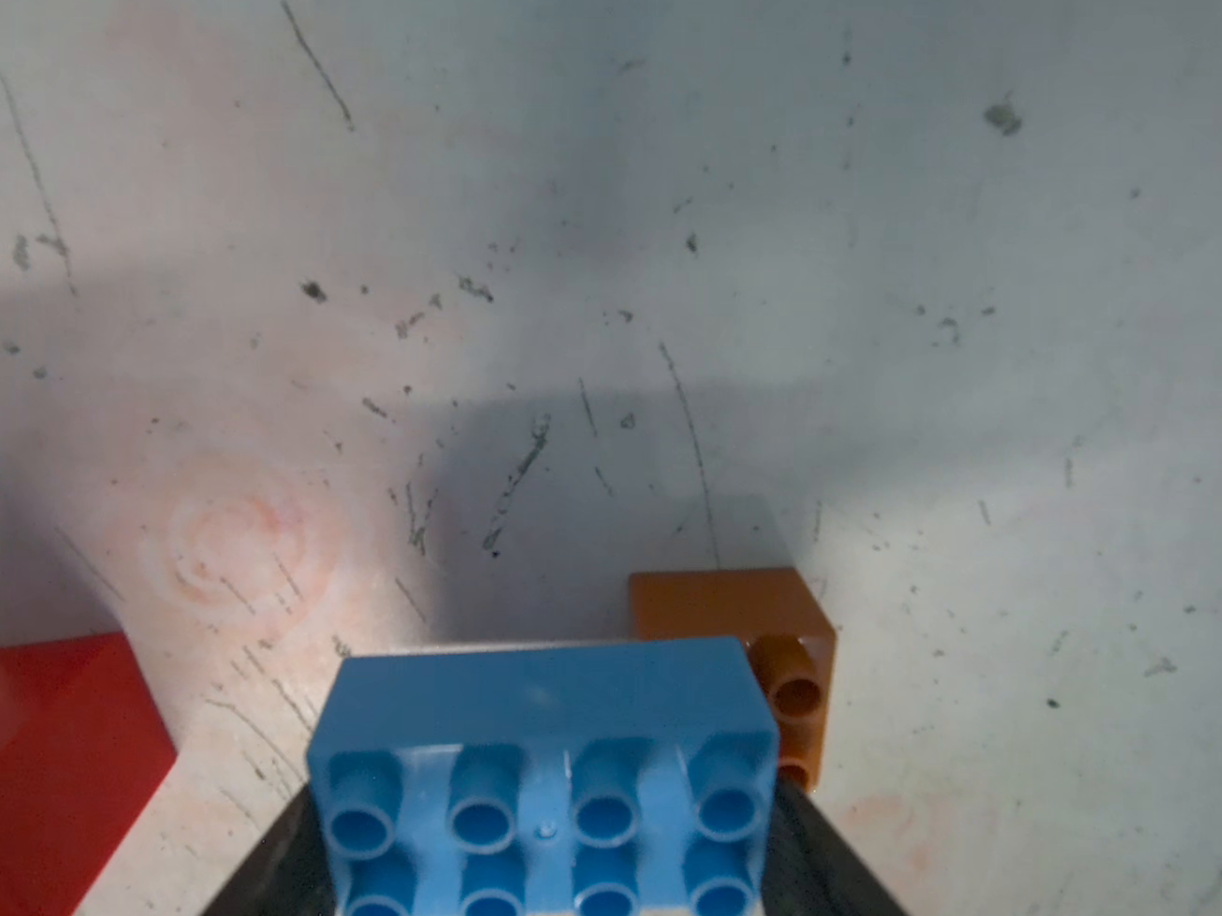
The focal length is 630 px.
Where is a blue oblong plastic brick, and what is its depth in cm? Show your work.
Pixel: (558, 777)
Endpoints: (318, 803), (772, 779)
Apparent size = √((772 − 318)² + (803 − 779)²) = 455 px
Actual size ≈ 5.9 cm
Distance = focal length × actual size ÷ apparent size = 630 × 5.9 ÷ 455 = 8.2 cm
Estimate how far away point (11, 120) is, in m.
0.099
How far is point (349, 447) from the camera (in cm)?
11.4
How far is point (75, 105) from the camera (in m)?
0.098
